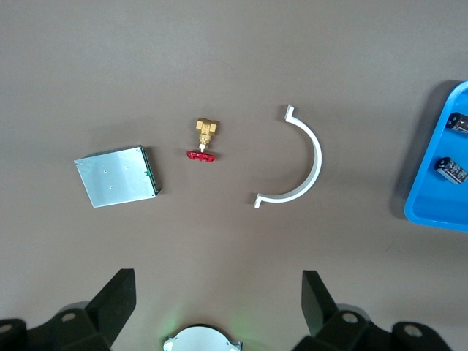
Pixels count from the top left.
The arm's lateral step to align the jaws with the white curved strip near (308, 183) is 14 cm to the right.
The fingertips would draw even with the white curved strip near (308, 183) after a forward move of 36 cm.
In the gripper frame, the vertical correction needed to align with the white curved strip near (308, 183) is 2 cm up.
